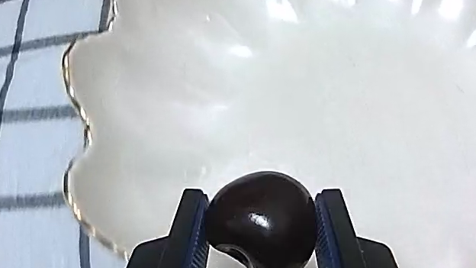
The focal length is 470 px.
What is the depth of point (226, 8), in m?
0.261
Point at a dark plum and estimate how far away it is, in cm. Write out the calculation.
Location: (264, 217)
Opposite edges: (239, 261), (294, 179)
Size in the image = sqrt((294 - 239)^2 + (261 - 179)^2) = 99 px
Physical size ≈ 2.5 cm
Depth = focal length * physical size / size in the image = 470 * 2.5 / 99 = 11.9 cm
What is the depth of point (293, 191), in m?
0.115
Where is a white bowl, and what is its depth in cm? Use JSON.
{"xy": [378, 45], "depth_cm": 27.0}
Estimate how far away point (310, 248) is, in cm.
11.2
